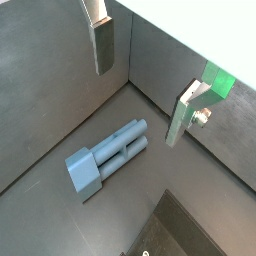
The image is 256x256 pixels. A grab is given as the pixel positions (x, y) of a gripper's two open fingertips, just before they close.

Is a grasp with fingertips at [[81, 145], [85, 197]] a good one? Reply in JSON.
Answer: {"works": false, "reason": "slips"}

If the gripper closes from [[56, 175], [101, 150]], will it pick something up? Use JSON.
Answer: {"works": true}

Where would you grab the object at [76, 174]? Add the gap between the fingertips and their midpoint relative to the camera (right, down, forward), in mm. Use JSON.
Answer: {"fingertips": [[65, 180], [98, 155]], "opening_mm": 63, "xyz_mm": [-73, 49, 268]}

